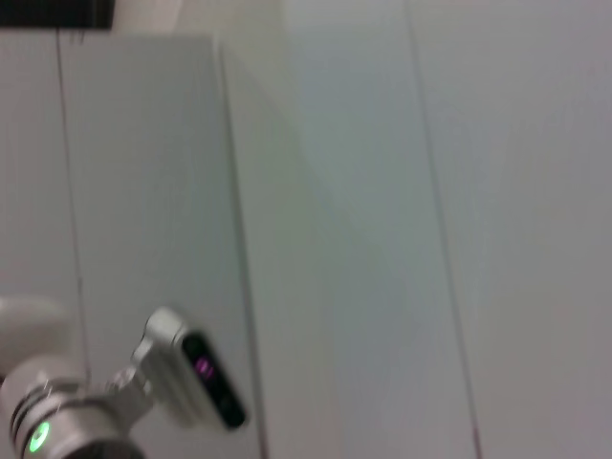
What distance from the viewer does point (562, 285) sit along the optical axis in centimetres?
49.2

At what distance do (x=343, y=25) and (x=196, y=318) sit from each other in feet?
2.655

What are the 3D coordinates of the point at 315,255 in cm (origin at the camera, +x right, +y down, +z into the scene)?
(0.4, 4.0, 96.1)

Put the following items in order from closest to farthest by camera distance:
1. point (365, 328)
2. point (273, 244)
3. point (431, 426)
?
1. point (431, 426)
2. point (365, 328)
3. point (273, 244)

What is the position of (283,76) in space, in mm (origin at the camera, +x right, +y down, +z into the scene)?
(-51, -277, 1030)

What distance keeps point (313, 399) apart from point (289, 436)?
172 millimetres

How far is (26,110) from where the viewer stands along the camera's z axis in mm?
1345

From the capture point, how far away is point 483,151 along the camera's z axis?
1.861 ft

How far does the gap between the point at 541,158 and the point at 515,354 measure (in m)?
0.184

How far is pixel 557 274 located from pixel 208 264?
1000mm

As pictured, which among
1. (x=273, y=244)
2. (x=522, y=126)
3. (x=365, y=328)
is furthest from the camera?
(x=273, y=244)

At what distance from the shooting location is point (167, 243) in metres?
1.373

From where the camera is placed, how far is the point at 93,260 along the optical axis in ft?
4.386

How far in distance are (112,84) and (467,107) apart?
1.049m

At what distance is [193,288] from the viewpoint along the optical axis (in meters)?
1.373

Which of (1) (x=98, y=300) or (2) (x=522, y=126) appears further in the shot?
(1) (x=98, y=300)

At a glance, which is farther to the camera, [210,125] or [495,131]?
[210,125]

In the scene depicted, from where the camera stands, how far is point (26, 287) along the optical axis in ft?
4.273

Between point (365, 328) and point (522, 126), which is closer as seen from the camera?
point (522, 126)

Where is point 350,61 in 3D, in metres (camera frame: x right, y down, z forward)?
(0.052, -0.234, 0.799)

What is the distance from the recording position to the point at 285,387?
1147mm

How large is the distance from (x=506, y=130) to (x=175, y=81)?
105.7 centimetres

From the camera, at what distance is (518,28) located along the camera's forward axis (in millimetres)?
517
